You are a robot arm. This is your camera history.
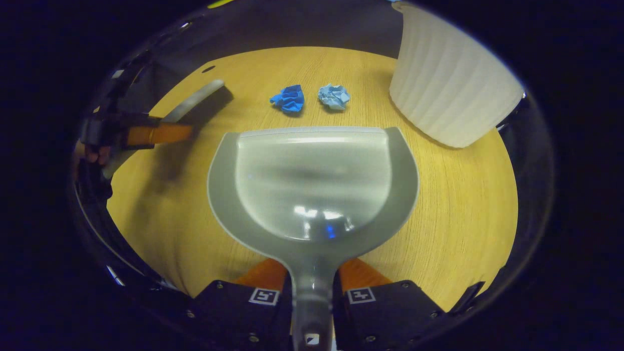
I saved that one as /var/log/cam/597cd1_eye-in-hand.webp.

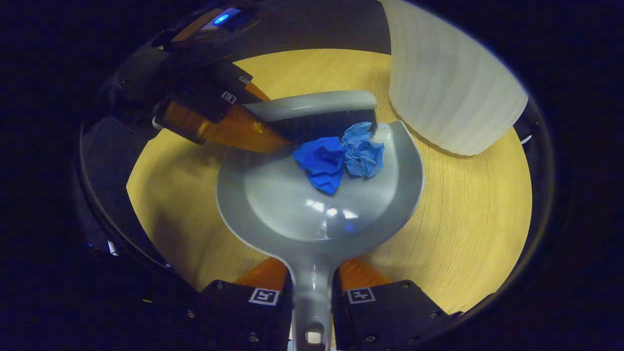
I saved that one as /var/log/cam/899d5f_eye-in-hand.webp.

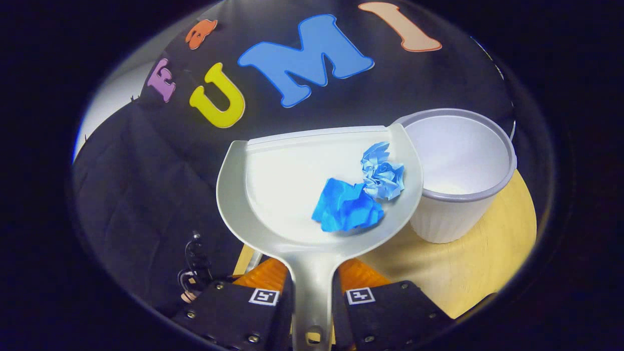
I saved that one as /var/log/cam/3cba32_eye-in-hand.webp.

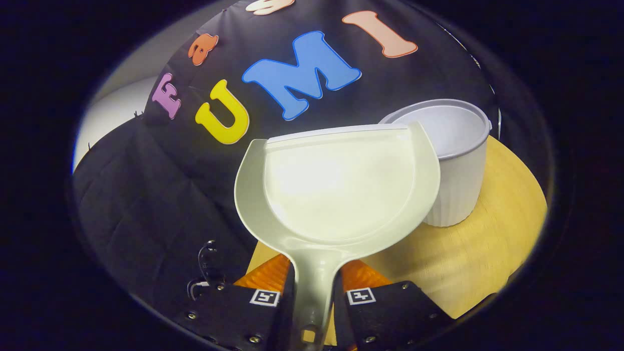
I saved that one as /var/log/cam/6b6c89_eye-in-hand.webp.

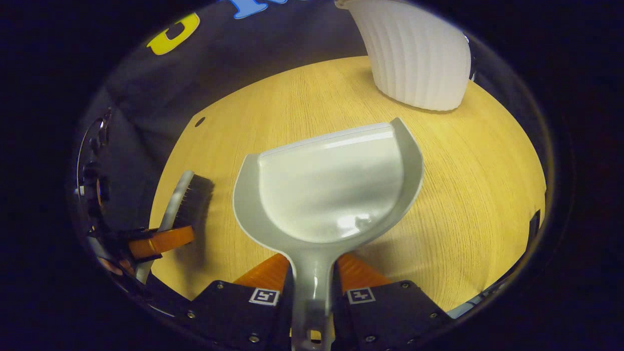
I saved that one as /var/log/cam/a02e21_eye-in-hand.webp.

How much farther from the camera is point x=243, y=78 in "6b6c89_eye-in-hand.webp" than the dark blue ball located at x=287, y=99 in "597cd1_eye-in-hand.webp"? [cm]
33.3 cm
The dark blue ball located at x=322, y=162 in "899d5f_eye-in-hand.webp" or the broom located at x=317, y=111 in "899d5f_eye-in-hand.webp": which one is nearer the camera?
The broom
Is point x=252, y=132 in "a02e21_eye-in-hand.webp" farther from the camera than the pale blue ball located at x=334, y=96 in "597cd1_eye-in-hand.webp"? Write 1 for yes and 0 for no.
1
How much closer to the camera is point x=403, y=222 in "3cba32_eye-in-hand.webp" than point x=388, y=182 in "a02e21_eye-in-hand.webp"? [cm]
4.4 cm
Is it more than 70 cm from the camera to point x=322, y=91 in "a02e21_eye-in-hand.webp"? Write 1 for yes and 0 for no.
0
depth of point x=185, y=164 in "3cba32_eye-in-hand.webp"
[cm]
71.2 cm
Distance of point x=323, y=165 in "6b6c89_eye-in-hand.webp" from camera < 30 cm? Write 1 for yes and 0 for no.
1
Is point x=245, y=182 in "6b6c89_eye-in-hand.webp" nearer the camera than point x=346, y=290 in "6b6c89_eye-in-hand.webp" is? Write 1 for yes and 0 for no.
0
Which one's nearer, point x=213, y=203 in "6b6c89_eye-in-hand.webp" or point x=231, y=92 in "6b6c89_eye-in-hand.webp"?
Point x=231, y=92 in "6b6c89_eye-in-hand.webp"
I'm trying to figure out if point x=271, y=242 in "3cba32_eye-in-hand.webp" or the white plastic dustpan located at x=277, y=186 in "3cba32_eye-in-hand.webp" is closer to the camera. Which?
Point x=271, y=242 in "3cba32_eye-in-hand.webp"
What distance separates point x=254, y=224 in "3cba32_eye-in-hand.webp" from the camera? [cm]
14.4 cm
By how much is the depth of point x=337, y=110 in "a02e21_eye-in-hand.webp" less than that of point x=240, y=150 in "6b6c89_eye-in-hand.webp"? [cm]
48.0 cm
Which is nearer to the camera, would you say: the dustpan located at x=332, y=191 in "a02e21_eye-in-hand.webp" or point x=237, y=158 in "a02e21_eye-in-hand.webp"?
The dustpan located at x=332, y=191 in "a02e21_eye-in-hand.webp"
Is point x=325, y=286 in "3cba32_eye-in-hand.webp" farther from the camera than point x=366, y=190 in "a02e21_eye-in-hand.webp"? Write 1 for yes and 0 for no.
0
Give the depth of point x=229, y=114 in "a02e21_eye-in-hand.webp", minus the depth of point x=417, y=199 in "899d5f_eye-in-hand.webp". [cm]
26.8 cm
